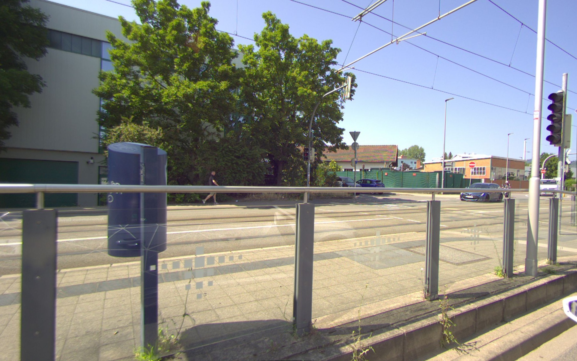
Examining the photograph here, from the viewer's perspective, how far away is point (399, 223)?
8225 millimetres

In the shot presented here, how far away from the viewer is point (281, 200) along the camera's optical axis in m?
16.8

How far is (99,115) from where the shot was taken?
15.7 meters

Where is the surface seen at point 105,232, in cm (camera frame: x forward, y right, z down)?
(599, -376, 96)

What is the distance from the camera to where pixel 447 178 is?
103 feet

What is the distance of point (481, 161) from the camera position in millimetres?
51795

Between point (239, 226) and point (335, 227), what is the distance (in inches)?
99.5

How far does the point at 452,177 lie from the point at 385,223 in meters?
27.8

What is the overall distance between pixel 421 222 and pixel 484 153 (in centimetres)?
5847

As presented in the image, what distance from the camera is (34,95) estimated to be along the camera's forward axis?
17.0 metres

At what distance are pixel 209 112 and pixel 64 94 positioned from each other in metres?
10.4

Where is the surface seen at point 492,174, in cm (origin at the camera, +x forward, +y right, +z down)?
(5183, 3532, -144)

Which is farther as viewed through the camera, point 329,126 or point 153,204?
point 329,126

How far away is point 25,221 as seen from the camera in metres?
7.33

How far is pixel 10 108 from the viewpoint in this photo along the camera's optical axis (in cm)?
1581

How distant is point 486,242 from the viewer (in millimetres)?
5311

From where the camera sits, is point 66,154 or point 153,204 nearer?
point 153,204

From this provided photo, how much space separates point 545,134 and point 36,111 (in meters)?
23.5

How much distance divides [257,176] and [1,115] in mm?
13428

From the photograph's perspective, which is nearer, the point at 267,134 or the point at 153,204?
the point at 153,204

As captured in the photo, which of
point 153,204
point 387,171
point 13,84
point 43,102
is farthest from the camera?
point 387,171

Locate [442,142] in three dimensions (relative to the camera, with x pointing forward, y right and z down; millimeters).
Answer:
(29876, 15322, -3891)

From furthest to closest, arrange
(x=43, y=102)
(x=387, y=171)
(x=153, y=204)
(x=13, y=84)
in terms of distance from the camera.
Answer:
(x=387, y=171) → (x=43, y=102) → (x=13, y=84) → (x=153, y=204)
